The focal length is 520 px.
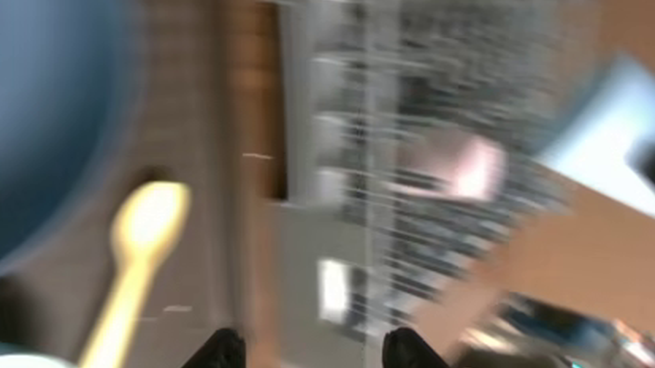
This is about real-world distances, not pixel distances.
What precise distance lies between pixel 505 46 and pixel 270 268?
43.3 cm

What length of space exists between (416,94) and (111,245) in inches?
13.30

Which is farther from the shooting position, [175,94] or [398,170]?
[398,170]

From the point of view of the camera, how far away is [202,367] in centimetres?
7.6

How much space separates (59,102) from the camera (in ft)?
0.804

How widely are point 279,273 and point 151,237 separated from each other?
0.445 ft

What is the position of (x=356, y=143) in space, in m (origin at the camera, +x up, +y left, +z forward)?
(0.028, -0.019, 0.354)

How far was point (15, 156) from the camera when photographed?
240 millimetres

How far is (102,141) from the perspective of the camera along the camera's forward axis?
24.0cm

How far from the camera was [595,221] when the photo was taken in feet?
2.812

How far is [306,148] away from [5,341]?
217 millimetres

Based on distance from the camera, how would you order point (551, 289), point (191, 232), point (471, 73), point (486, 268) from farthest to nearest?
point (551, 289)
point (486, 268)
point (471, 73)
point (191, 232)

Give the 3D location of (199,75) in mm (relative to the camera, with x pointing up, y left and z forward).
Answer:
(71, 84, 332)

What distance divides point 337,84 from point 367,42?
0.040m

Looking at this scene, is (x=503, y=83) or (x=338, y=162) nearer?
(x=338, y=162)

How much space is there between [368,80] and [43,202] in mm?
201

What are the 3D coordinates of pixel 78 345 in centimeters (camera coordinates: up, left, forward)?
(-9.5, 14.7, 30.0)

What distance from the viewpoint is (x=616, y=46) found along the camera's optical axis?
2.502 ft

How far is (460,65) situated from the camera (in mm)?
592

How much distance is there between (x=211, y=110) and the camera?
34.5 cm

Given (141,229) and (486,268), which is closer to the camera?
(141,229)

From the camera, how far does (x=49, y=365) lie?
0.240m

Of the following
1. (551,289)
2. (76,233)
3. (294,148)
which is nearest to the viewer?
(76,233)
